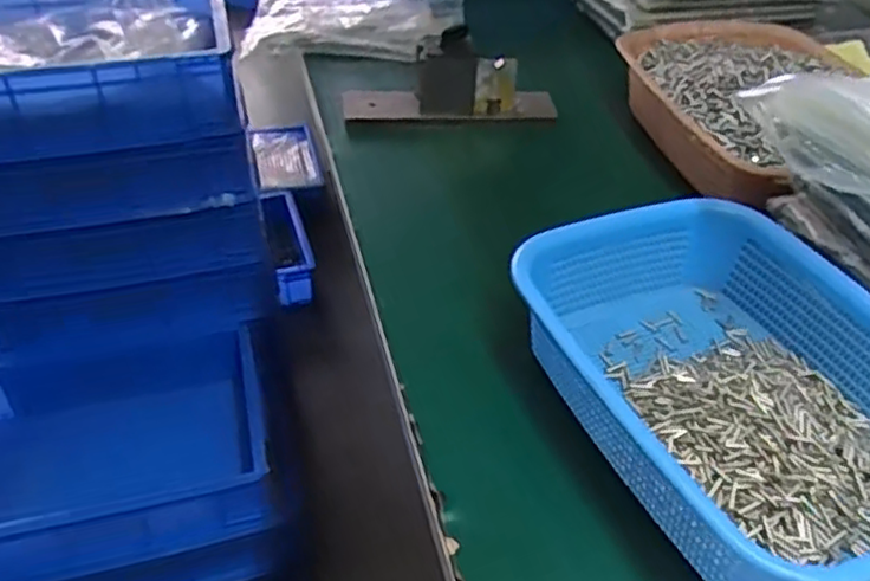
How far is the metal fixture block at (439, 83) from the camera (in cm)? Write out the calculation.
Opposite edges: (342, 96), (550, 95)
Real size: about 20.5 cm
Size in the image = sqrt((550 - 342)^2 + (96 - 95)^2) = 208 px
Focal length: about 800 px
Distance from the camera = focal length * real size / size in the image = 800 * 20.5 / 208 = 78.8 cm
